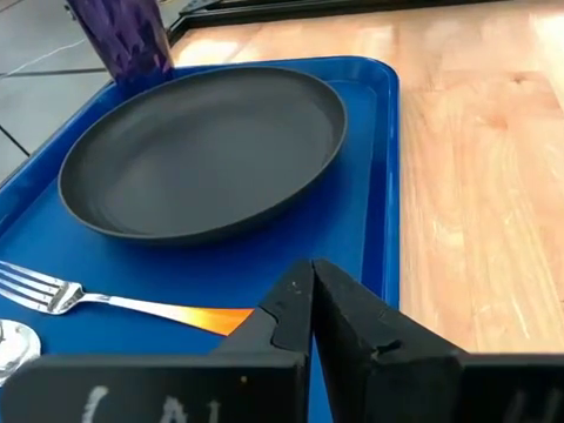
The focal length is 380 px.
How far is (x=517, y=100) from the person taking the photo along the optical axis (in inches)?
14.17

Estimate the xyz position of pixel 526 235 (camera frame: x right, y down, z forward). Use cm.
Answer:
(16.2, 1.6, 25.2)

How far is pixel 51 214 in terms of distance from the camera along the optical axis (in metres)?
0.349

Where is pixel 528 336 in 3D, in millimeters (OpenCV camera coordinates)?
(134, 68, 206)

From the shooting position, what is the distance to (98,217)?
1.008ft

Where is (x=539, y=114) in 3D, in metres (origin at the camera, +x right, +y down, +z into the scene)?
(0.229, -0.086, 0.339)

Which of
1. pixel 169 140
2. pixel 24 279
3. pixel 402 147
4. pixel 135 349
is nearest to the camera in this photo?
pixel 135 349

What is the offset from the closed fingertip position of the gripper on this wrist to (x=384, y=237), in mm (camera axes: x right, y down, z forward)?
(58, -3, 137)

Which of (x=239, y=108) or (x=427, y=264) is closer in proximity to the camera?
(x=427, y=264)

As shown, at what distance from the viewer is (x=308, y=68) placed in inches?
17.28

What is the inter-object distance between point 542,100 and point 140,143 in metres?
0.388

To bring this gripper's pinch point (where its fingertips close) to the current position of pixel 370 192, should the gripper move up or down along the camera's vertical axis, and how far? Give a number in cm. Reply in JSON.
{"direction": "up", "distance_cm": 3.6}

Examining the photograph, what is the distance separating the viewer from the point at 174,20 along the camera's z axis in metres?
0.643

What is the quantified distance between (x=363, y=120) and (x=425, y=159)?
3.18 inches

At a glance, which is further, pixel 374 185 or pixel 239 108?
pixel 239 108

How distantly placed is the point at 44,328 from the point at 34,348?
2.1 cm

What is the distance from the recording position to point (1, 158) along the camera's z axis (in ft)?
7.312

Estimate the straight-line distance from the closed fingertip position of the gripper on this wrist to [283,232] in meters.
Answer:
0.178

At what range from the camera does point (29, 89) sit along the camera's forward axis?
2.909 m

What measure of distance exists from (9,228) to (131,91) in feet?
0.611

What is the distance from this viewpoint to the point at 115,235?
254 millimetres

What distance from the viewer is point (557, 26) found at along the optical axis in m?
0.451

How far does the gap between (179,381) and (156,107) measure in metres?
0.411

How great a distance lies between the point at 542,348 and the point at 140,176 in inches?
12.99

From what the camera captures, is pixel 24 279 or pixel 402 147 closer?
pixel 24 279

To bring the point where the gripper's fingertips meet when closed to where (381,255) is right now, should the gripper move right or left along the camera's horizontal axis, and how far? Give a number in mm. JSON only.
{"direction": "right", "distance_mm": 55}

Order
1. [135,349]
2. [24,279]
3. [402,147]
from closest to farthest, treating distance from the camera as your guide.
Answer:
[135,349], [24,279], [402,147]
